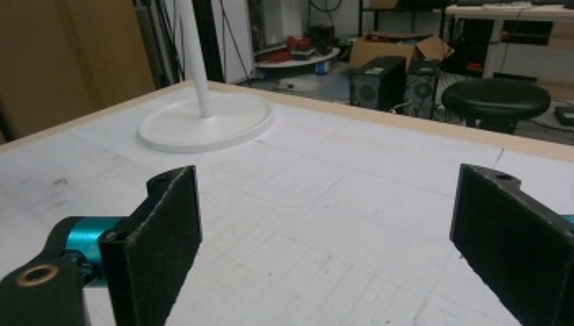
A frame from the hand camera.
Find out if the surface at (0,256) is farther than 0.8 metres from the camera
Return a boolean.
false
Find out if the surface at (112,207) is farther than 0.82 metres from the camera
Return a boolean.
false
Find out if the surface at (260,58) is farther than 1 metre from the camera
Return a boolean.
true
